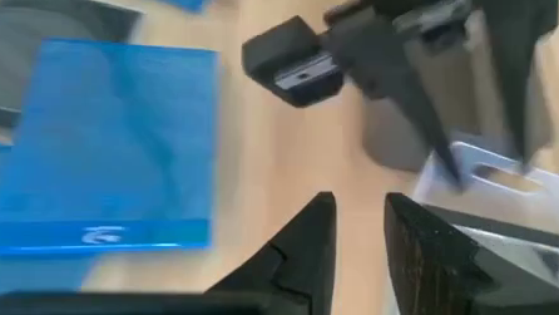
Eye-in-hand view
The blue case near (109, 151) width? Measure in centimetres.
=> roughly 13.6 cm
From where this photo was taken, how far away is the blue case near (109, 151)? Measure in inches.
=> roughly 11.5 in
